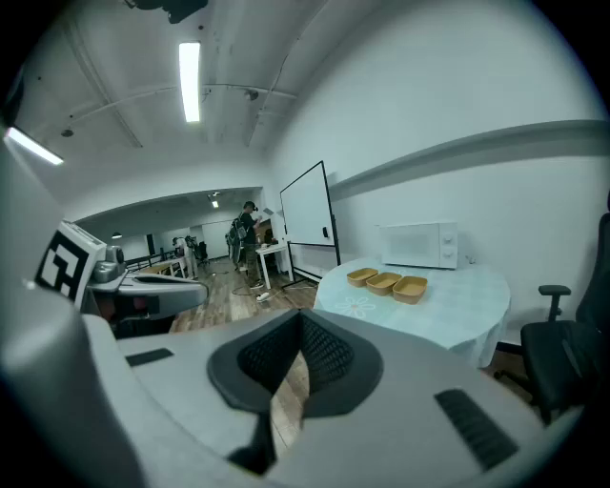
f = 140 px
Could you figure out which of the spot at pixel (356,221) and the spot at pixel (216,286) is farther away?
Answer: The spot at pixel (216,286).
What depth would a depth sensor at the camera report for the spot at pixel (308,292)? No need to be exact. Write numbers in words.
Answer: Two hundred thirty-six centimetres.
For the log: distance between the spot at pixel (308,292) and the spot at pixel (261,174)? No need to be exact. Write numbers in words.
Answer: Two hundred seventy-four centimetres.
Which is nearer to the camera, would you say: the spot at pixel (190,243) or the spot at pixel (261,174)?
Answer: The spot at pixel (261,174).
